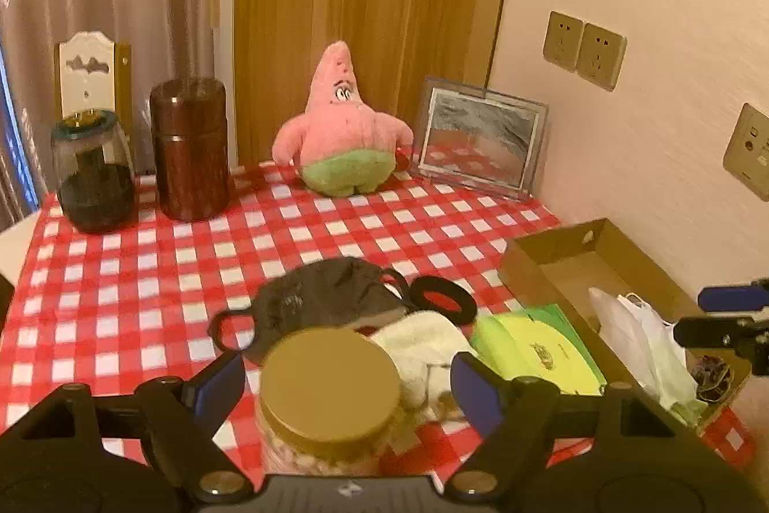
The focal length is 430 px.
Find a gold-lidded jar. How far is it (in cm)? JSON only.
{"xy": [329, 384], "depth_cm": 27.0}
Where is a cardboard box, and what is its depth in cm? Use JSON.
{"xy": [606, 259], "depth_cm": 60.2}
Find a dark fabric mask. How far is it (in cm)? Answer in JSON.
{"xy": [346, 291], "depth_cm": 47.9}
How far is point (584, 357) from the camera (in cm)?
35.6
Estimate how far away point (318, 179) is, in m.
0.656
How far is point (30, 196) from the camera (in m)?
1.394
